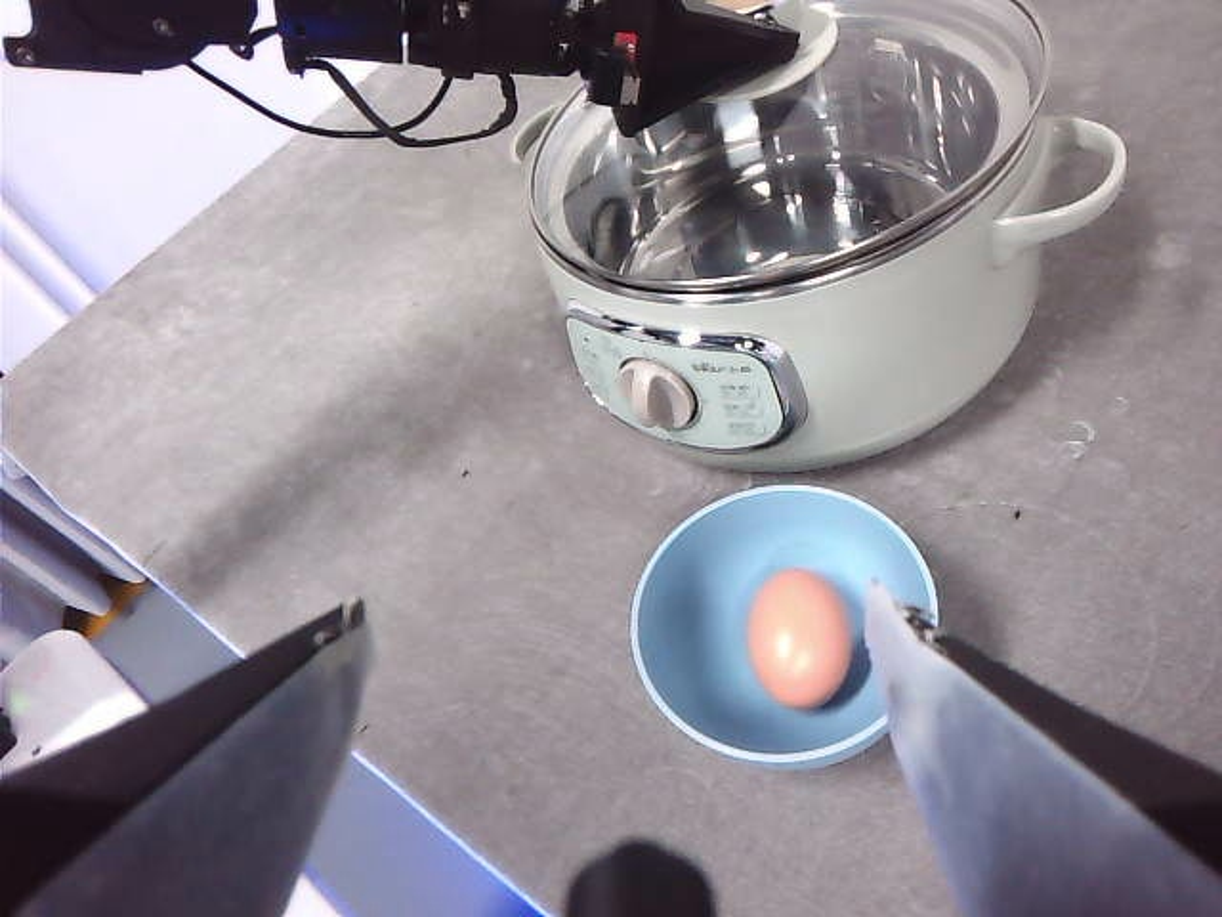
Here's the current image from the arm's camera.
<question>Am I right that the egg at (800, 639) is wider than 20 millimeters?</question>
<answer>Yes.</answer>
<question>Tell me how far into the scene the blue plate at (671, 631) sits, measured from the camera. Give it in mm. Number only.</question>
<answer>371</answer>
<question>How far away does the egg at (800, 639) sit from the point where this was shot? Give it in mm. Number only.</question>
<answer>351</answer>
